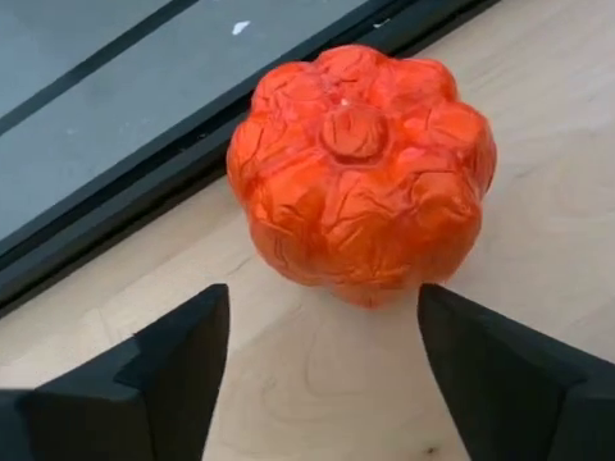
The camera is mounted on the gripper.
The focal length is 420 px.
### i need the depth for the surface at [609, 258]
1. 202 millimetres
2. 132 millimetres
2. 132 millimetres

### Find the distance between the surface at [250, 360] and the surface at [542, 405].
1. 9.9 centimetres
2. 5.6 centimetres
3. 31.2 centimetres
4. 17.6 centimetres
1. 9.9 centimetres

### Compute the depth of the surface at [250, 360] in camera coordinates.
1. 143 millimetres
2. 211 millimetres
1. 143 millimetres

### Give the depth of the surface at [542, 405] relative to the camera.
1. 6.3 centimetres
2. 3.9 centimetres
1. 6.3 centimetres

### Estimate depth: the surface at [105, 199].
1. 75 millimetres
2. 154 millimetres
2. 154 millimetres

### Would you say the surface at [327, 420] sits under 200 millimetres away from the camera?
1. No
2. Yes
2. Yes

